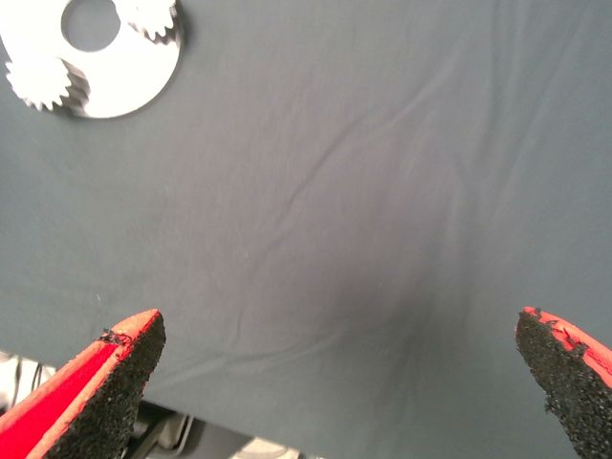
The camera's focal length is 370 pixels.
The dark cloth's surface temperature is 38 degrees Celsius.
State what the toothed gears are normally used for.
Transmitting rotation between machine parts
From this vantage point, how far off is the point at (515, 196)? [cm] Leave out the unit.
31.5
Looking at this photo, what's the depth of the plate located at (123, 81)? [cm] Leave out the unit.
29.8
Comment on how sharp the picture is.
The picture is somewhat soft and slightly blurry overall.
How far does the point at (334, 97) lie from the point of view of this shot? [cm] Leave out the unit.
30.5
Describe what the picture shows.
Two red gripper fingers with dark, rough pads are held over a dark grey cloth, with a round metal plate carrying toothed gears in the top left corner.
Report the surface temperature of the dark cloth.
The dark cloth's surface temperature is 38 degrees Celsius.
